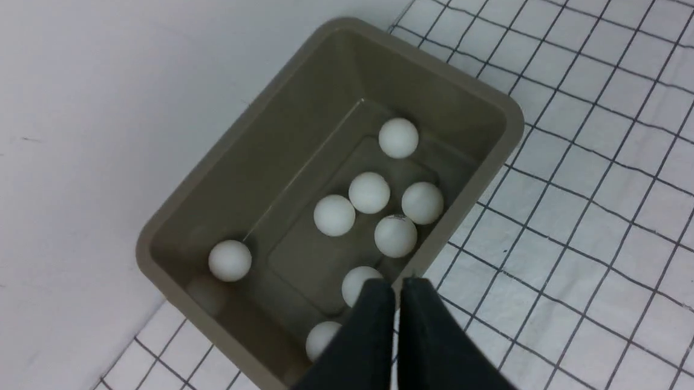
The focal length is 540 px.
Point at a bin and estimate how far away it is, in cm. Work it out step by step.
Pixel: (176, 212)
Opposite edges: (207, 336), (446, 64)
Apparent size = sqrt((446 - 207)^2 + (336 - 64)^2) = 362 px
True size ≈ 29.8 cm
Distance from the camera = focal length * true size / apparent size = 540 * 29.8 / 362 = 44.5 cm
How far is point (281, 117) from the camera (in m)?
0.518
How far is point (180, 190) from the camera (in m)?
0.475
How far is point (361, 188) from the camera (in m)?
0.505
